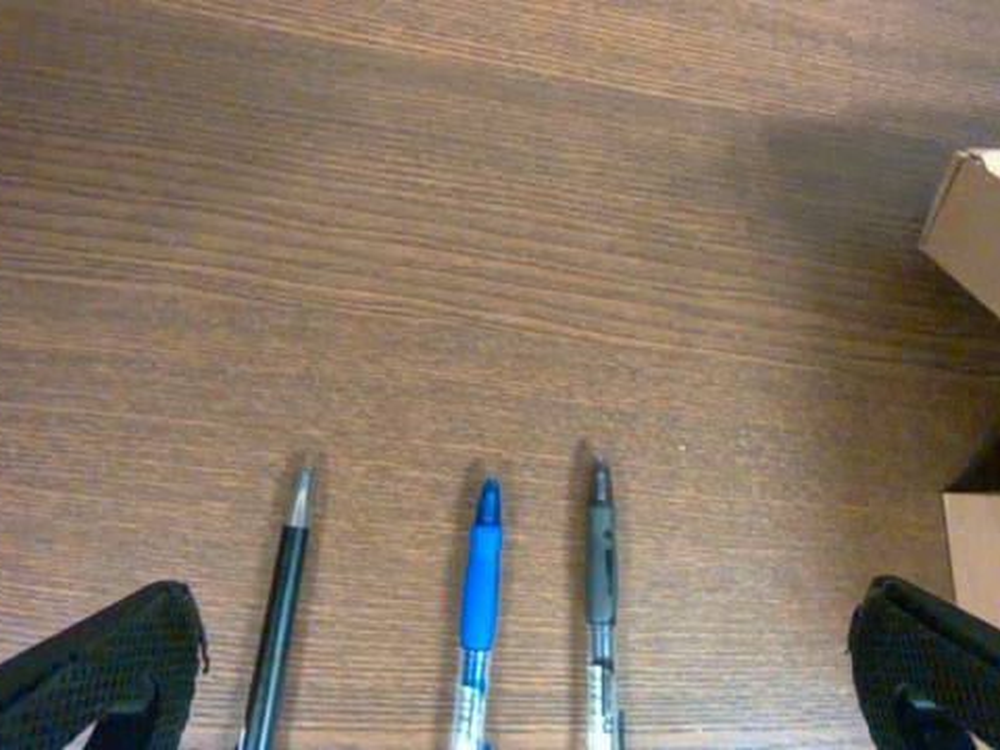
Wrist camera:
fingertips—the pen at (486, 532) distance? About 5.5 inches
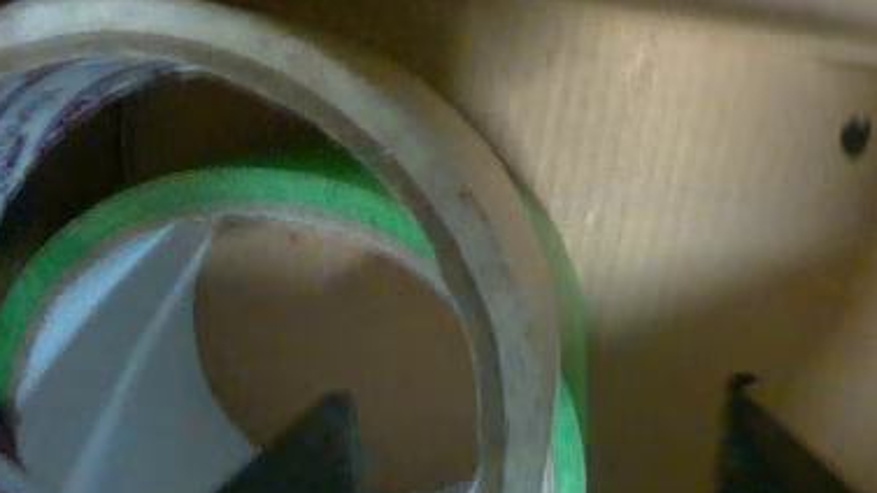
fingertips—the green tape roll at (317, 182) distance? About 1.9 inches
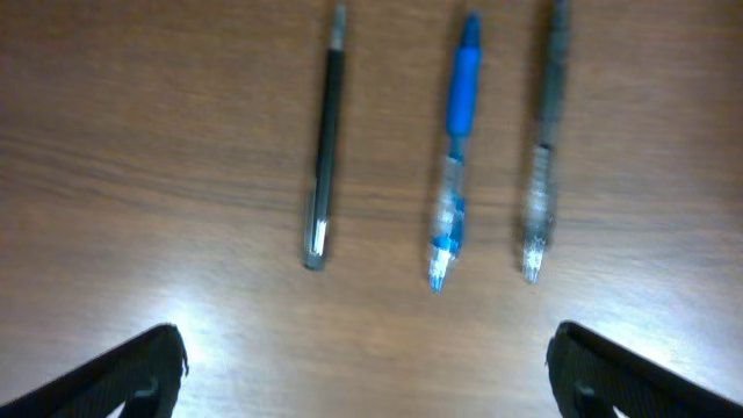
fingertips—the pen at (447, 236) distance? About 4.7 inches
